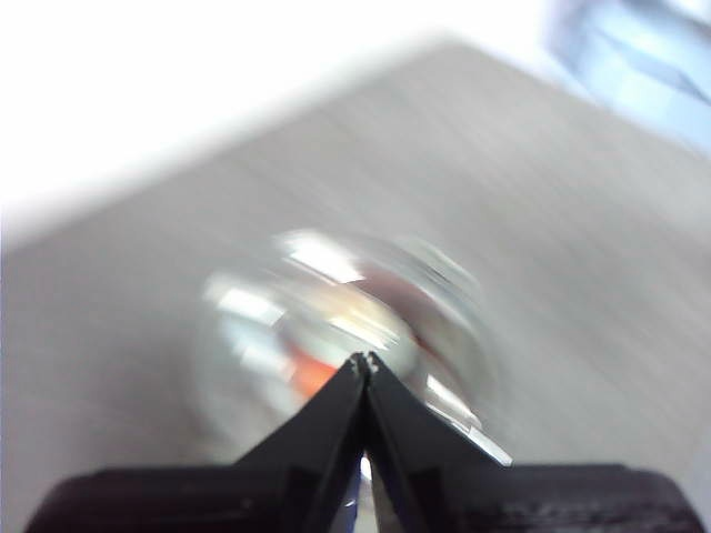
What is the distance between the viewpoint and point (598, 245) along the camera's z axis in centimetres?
69.7

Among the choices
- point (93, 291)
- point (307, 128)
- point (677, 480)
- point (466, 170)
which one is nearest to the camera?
point (677, 480)

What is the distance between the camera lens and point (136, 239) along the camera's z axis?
0.707 meters

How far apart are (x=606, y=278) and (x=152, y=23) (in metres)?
0.683

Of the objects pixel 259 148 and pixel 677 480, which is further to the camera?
pixel 259 148

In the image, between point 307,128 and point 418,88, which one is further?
point 418,88

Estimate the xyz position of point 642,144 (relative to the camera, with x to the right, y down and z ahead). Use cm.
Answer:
(46.5, -20.4, 84.5)

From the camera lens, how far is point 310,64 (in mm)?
905

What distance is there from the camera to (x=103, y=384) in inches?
22.05

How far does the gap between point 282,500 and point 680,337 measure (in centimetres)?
67.5

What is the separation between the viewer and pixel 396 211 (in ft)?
2.412

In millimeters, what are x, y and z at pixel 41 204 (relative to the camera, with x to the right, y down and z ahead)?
(-444, -86, 700)

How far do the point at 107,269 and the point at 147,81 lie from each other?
269 millimetres

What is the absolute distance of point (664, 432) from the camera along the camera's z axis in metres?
0.526

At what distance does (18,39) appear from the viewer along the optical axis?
1.873 feet

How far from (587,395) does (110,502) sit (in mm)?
578

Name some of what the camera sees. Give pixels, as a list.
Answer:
- blurred lid (343, 322)

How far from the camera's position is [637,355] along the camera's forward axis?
1.918 ft
